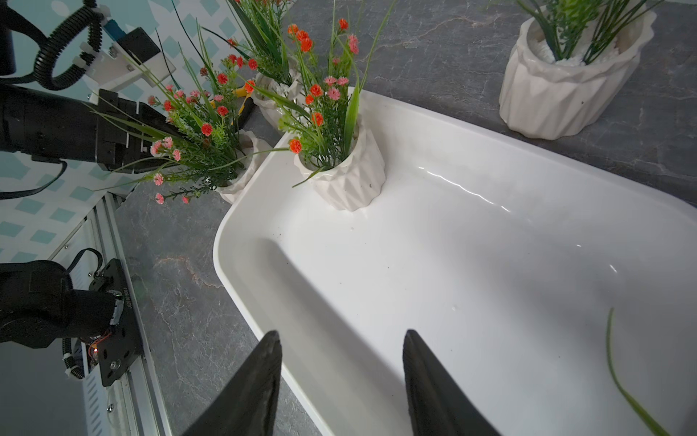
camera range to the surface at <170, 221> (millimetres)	442
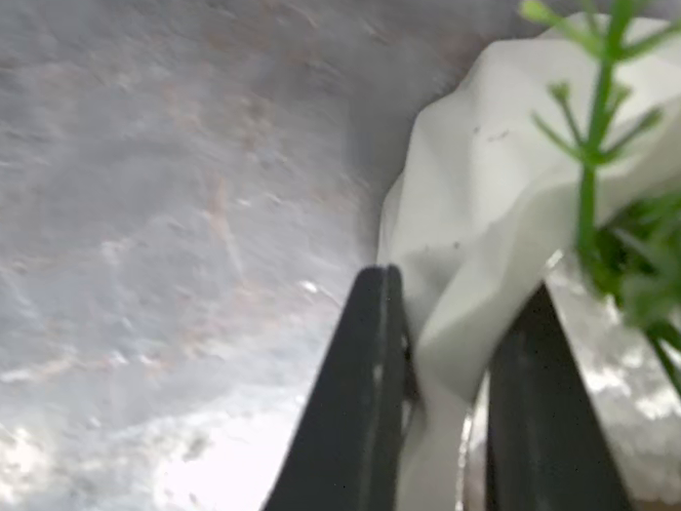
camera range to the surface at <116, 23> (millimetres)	133
